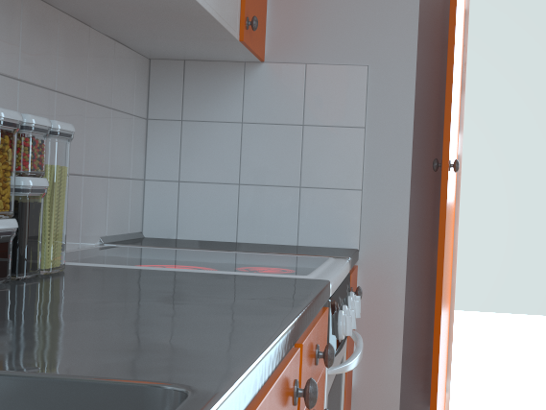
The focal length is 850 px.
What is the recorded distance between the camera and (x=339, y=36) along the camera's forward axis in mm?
2547

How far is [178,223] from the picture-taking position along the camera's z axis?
8.60 feet

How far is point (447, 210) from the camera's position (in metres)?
2.57

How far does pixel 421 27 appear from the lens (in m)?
3.41

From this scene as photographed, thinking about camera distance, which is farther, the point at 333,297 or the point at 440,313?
the point at 440,313

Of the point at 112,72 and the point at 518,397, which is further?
the point at 518,397

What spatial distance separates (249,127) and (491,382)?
8099mm

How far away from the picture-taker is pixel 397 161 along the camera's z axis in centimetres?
252

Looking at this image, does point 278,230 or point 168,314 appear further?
point 278,230

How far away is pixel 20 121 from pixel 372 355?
1517mm

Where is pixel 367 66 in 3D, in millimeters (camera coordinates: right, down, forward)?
(281, -413, 2529)

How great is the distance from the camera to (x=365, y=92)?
2.53 meters

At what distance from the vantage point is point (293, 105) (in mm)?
2564

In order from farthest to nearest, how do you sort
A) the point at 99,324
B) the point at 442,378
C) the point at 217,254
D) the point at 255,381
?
the point at 442,378, the point at 217,254, the point at 99,324, the point at 255,381

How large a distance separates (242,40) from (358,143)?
0.51 meters

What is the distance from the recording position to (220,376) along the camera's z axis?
72 cm

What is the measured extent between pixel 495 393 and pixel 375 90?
7554mm

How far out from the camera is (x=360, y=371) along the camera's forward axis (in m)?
2.54

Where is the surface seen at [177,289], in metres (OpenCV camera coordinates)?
(-0.15, 0.13, 1.32)

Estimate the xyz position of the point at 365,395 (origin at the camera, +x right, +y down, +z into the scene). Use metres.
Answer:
(0.28, 0.57, 2.54)

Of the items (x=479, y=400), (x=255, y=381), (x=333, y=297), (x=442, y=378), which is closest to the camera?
(x=255, y=381)

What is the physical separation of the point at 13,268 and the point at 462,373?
958 cm

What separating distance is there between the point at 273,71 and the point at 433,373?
1019 millimetres
